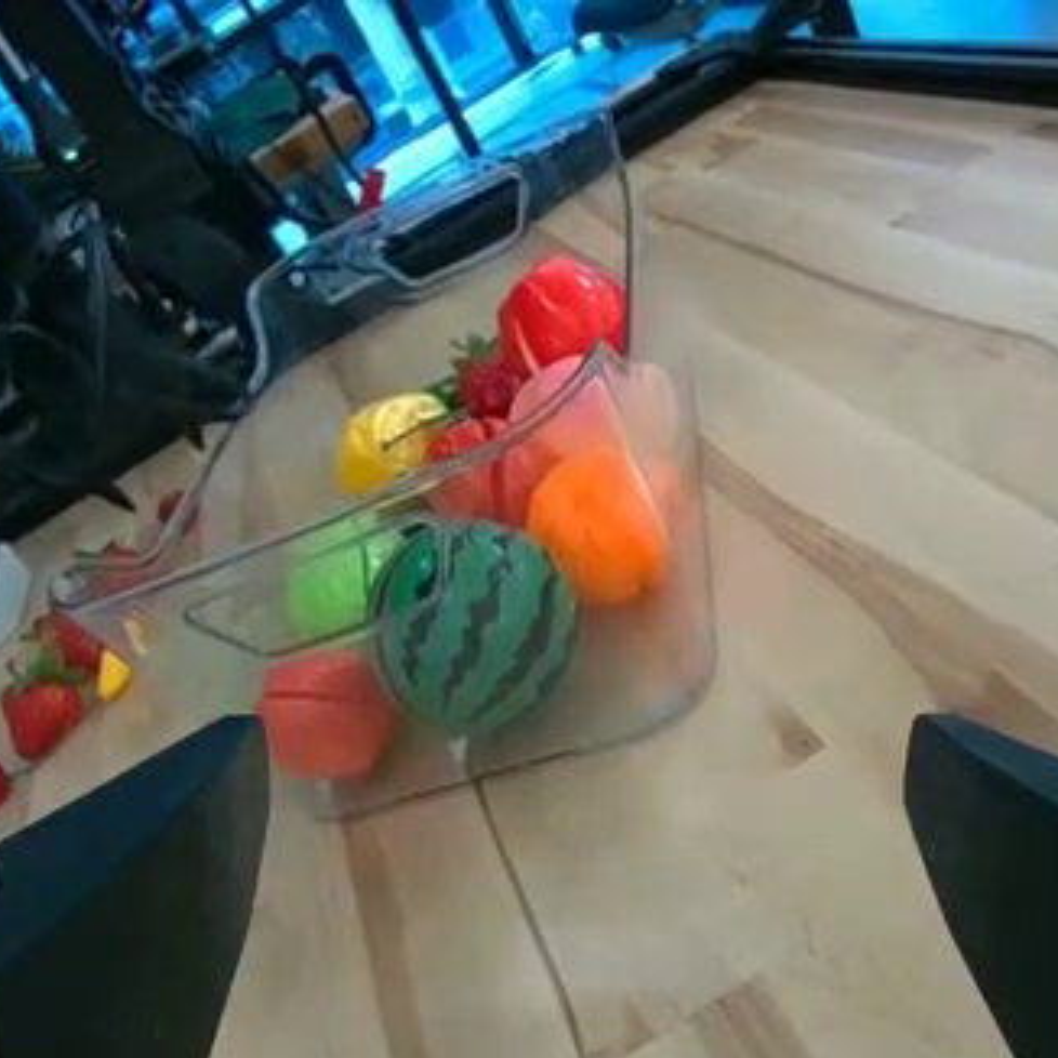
**Find the true width of the striped green ball seen at <481, 611>. (in cm)**
5.5

**Depth of the striped green ball seen at <481, 611> from the viewer? (in cm)**
28.9

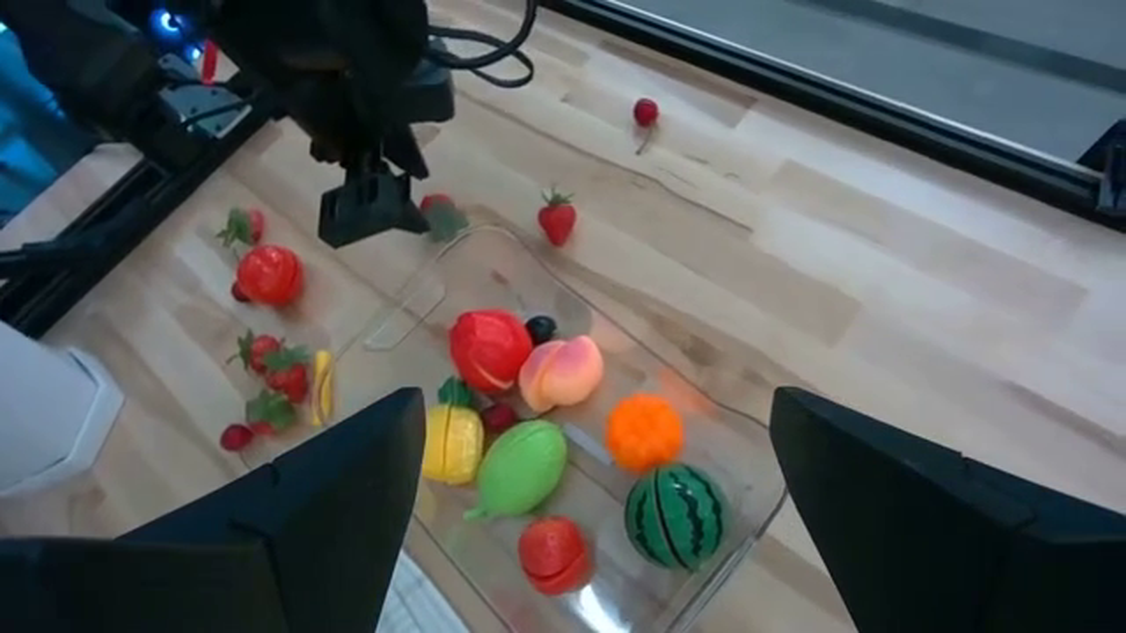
**Find the true width of the striped watermelon ball. (in cm)**
5.7

**Depth of the orange from the viewer? (in cm)**
36.9

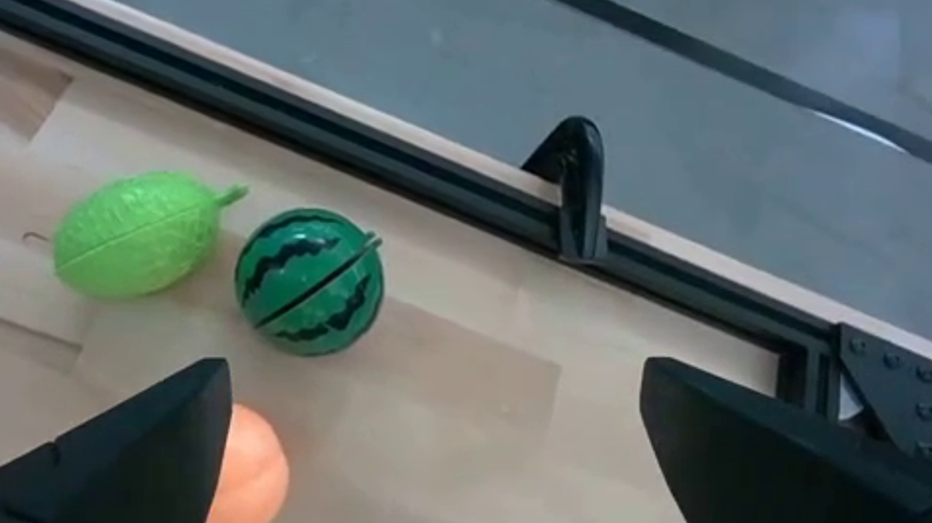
**Find the true width of the light green fruit. (in cm)**
4.6

**Depth of the peach-coloured ball seen at <252, 486> from the viewer? (in cm)**
23.4

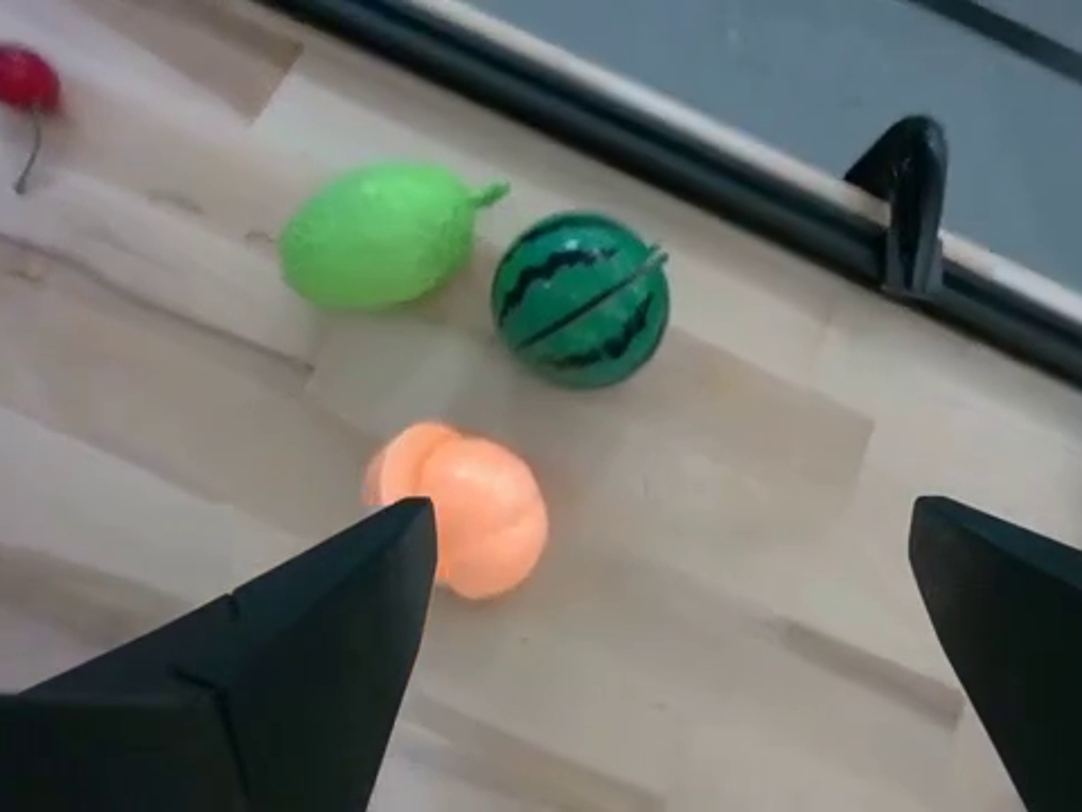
**Depth of the light green fruit from the viewer? (in cm)**
24.4

